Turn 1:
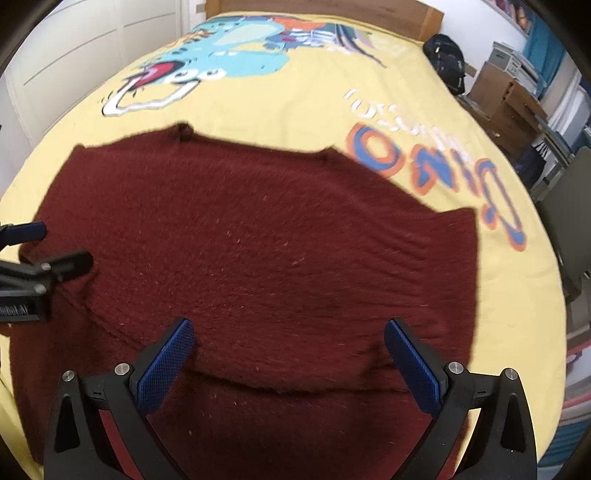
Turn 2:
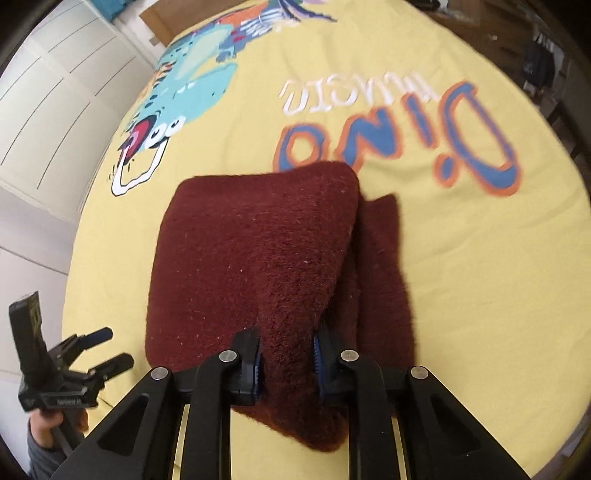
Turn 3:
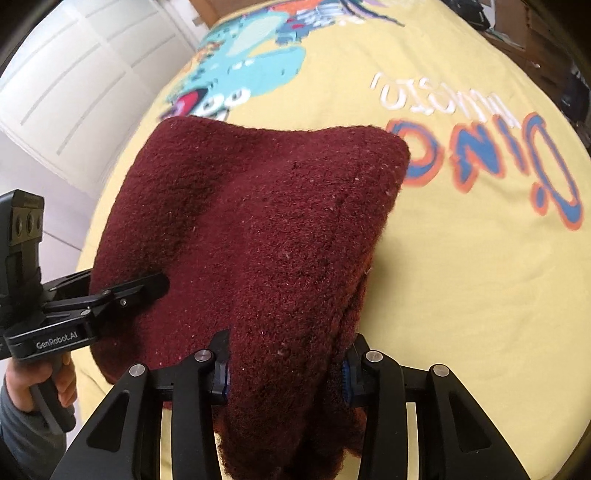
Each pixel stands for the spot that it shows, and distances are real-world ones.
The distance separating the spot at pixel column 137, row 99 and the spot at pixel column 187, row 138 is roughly 1.37 meters.
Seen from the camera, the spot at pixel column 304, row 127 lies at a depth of 0.30 meters.
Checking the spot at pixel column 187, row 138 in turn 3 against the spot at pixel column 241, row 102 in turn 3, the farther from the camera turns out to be the spot at pixel column 241, row 102 in turn 3.
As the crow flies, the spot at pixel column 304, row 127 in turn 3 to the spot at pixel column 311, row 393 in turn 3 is 0.33 meters.
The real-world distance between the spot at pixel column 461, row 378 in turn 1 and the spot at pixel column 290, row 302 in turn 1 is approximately 0.12 meters.
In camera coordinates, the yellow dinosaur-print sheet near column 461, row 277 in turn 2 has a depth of 0.18 meters.
